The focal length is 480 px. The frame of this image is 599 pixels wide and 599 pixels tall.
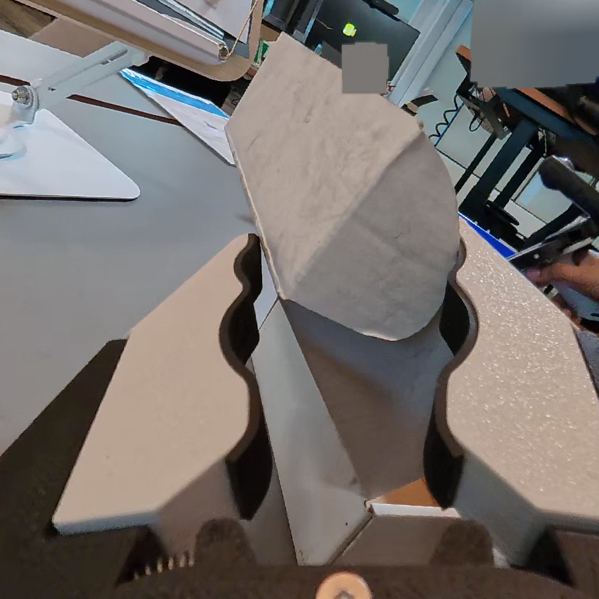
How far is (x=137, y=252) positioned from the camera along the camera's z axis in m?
0.349

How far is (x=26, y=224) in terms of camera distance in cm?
31.1

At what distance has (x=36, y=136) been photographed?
41.3 cm

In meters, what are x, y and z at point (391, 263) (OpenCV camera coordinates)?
(0.023, -0.009, 0.113)

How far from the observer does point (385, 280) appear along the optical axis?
0.380 ft

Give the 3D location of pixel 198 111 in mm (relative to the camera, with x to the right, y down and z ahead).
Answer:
(-163, -319, 811)

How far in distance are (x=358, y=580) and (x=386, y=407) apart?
18.0cm

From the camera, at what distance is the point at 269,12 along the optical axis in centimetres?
130.9

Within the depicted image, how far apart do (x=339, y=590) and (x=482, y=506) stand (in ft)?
0.086

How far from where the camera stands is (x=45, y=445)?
3.03 inches

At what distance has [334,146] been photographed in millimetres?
116

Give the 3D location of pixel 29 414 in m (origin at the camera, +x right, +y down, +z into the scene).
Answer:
(-0.105, 0.045, 0.206)

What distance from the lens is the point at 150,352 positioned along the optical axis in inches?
3.65

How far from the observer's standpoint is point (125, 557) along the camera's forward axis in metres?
0.062
